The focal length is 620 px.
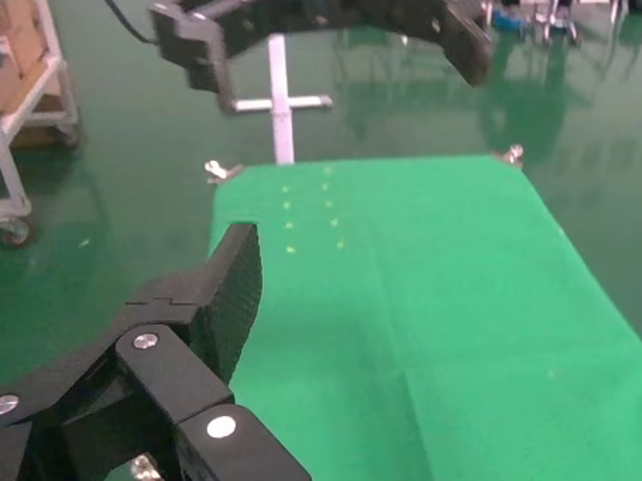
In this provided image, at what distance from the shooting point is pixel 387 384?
0.831 metres

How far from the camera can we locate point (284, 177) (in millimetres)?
1320

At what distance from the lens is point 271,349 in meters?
0.923

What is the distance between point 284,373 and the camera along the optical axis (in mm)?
878

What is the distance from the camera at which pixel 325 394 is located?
838mm

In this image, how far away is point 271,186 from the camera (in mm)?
1291

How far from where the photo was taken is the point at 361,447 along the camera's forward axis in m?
0.762

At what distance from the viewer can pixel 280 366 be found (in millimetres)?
893

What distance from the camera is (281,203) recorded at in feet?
4.063
